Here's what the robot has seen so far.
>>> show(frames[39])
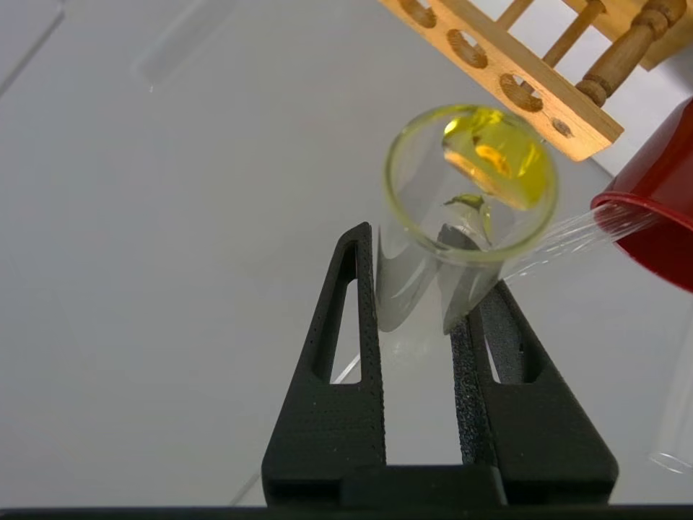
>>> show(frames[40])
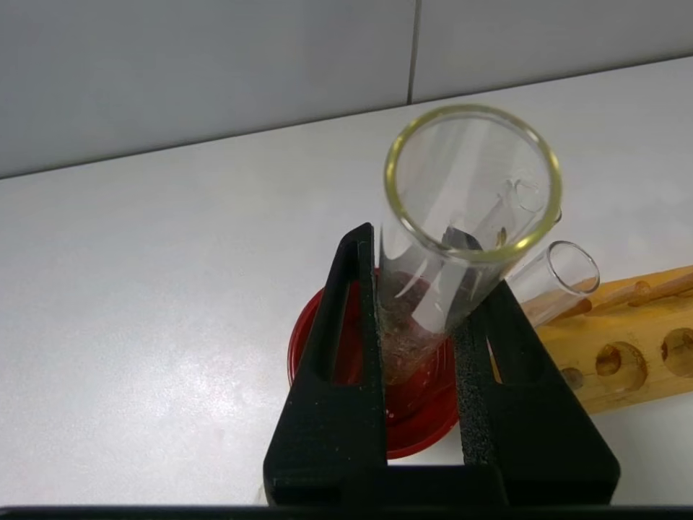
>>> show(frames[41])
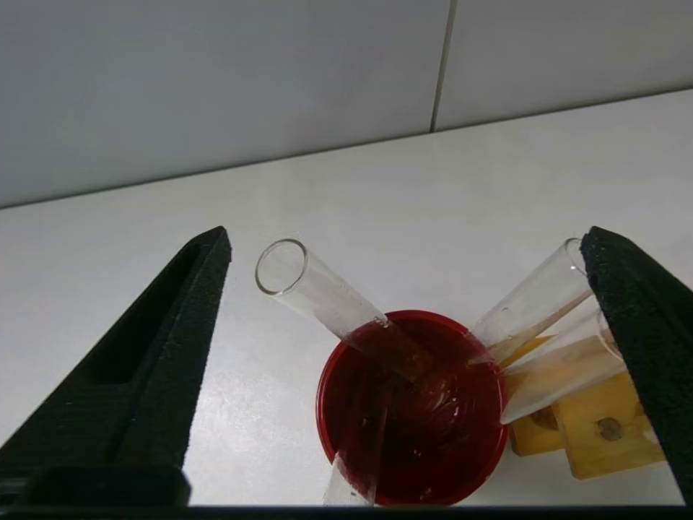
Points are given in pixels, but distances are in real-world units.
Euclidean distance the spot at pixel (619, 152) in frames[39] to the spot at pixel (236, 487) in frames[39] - 43.6 cm
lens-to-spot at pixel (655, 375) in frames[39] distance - 39.7 cm
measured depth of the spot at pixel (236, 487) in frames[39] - 42.9 cm
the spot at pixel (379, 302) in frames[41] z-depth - 30.2 cm
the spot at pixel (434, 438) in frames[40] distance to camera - 17.9 cm
